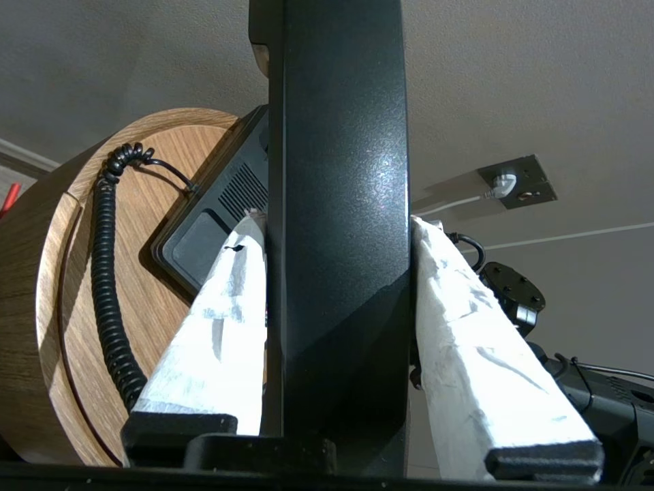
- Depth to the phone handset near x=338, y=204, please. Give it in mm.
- Approximately 103 mm.
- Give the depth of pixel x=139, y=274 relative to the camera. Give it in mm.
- 359 mm.
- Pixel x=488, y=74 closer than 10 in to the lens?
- No
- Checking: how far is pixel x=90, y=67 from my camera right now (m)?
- Roughly 0.513 m.
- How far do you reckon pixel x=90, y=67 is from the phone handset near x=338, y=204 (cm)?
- About 53.6 cm.
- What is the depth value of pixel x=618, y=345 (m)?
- 0.810 m or so.
